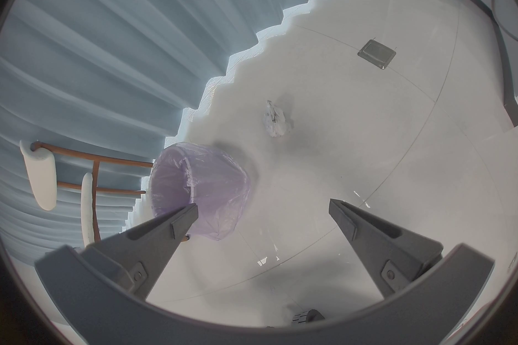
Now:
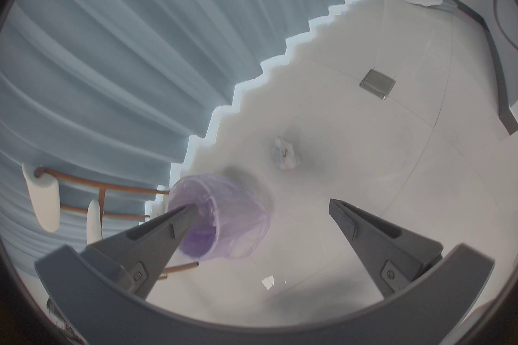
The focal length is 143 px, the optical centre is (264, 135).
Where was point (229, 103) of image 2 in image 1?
[223, 74]
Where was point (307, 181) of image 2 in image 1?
[297, 150]
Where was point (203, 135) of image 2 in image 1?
[196, 107]
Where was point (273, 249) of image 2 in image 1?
[260, 221]
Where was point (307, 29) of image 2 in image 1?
[306, 1]
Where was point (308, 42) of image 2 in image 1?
[307, 13]
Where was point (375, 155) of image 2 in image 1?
[372, 125]
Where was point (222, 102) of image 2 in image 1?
[216, 73]
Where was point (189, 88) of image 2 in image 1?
[182, 58]
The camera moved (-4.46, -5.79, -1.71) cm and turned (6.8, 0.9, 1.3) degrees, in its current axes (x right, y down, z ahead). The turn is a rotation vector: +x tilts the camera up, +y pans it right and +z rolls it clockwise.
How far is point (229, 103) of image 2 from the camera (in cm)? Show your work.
Same point in image 1: (223, 74)
Lens distortion: small
Without the rotation = (223, 74) rotated by (-6.8, -0.9, -1.3) degrees = (221, 94)
Parallax in y = 94 - 103 = -9 px, too small to triangulate
Depth by eye: about 70.5 cm
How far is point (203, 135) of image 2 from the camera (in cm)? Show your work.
Same point in image 1: (196, 107)
Lens distortion: too large to triangulate
Depth by eye: about 70.3 cm
